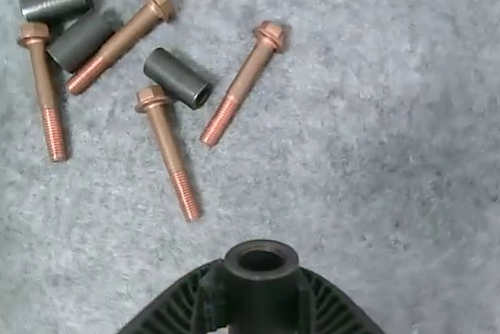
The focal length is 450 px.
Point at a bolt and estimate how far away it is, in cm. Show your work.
Location: (244, 82)
Endpoints: (218, 140), (277, 23)
Size in pixels = √((277 − 218)² + (140 − 23)²) = 131 px
Actual size ≈ 7.2 cm
Distance from the camera = focal length × actual size ÷ size in pixels = 450 × 7.2 ÷ 131 = 24.7 cm
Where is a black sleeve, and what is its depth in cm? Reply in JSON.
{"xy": [260, 313], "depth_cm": 11.6}
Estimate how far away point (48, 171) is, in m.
0.255
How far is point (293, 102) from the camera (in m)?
0.259
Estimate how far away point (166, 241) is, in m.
0.253
